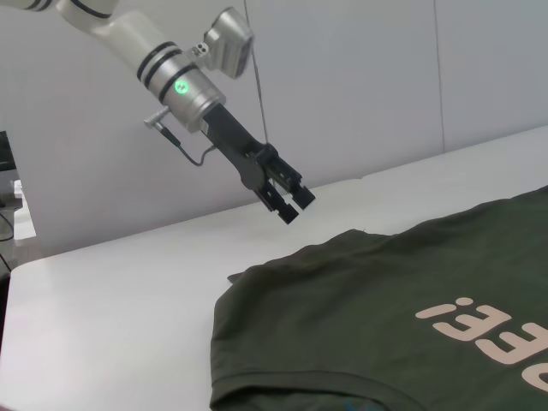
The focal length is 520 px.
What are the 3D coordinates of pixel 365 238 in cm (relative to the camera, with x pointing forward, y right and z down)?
(60.5, 10.0, 3.6)

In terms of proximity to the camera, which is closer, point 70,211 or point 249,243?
point 249,243

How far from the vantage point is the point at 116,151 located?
832mm

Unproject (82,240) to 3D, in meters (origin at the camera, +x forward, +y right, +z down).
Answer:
(0.836, -0.314, 0.052)

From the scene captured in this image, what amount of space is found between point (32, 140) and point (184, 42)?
28.0 cm

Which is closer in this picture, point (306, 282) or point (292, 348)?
point (292, 348)

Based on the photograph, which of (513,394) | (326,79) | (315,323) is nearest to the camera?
(513,394)

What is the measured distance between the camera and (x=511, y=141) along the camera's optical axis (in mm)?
1065

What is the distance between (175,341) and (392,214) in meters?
0.379

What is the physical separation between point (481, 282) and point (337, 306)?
129 mm

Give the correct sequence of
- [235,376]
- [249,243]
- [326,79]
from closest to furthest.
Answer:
[235,376], [249,243], [326,79]

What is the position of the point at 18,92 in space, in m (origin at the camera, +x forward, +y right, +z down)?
(0.765, -0.380, -0.168)

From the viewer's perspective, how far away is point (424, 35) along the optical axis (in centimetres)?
101.1

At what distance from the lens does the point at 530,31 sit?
3.626 ft

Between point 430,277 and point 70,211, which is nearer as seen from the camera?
point 430,277

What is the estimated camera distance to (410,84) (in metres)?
1.019

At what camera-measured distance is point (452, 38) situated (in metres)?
1.037

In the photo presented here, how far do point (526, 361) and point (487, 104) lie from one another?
0.863m

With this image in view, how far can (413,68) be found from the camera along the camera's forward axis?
1015 mm

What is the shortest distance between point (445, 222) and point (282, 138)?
399 millimetres

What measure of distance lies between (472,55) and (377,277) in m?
0.734

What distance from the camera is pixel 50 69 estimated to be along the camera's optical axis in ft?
2.540

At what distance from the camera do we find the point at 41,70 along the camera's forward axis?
2.528 ft
